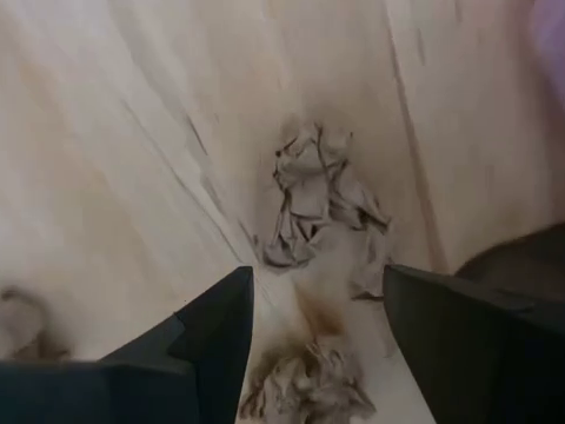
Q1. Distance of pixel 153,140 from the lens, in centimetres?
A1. Around 15.7 centimetres.

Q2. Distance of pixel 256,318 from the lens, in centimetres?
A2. Around 19.6 centimetres.

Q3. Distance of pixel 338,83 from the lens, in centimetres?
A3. Around 15.9 centimetres.

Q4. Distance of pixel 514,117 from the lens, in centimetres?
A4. Around 16.5 centimetres.

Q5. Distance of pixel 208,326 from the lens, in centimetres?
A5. Around 7.1 centimetres.

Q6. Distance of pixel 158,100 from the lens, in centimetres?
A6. Around 15.2 centimetres.

